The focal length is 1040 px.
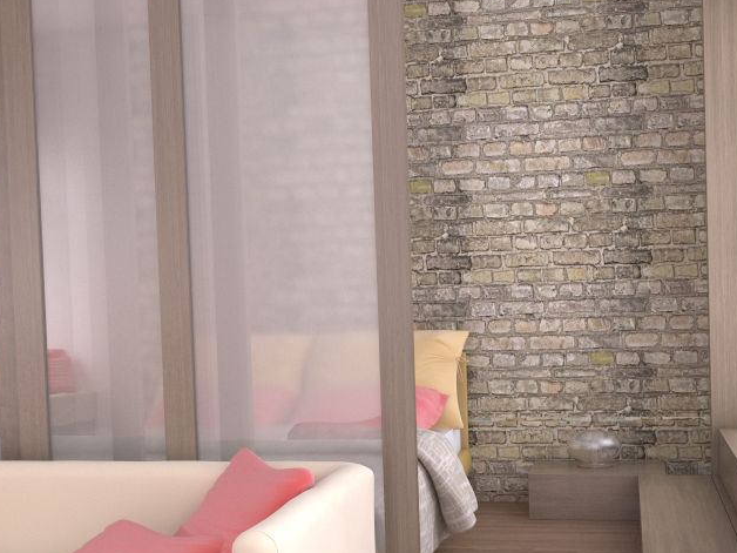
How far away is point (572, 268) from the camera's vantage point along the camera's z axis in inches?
227

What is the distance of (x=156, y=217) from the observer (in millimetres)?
3287

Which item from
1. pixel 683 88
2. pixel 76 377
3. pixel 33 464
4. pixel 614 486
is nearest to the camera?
pixel 33 464

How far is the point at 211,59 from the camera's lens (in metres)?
3.26

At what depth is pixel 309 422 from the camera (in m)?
3.18

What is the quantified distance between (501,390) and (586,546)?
4.16ft

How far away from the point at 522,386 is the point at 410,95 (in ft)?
5.84

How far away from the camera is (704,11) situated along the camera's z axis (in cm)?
518

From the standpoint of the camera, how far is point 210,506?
2763 millimetres

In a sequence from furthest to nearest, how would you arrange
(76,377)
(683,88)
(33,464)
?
1. (683,88)
2. (76,377)
3. (33,464)

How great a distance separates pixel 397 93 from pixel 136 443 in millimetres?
1389

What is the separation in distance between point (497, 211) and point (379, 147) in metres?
2.84

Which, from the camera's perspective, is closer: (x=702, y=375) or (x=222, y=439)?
(x=222, y=439)

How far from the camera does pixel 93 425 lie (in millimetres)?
3410

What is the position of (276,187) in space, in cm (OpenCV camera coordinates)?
(-28, -27, 321)

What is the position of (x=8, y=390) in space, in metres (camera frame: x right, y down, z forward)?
(-1.20, 0.38, 3.52)

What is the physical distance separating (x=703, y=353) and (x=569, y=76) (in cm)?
169

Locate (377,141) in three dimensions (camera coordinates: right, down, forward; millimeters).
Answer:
(27, -400, 3117)

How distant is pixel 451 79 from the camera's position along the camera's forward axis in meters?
5.94

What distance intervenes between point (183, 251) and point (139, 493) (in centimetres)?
75

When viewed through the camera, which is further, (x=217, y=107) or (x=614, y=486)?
(x=614, y=486)

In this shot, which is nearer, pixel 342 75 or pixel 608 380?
pixel 342 75

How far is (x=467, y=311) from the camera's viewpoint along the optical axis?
5.91 m
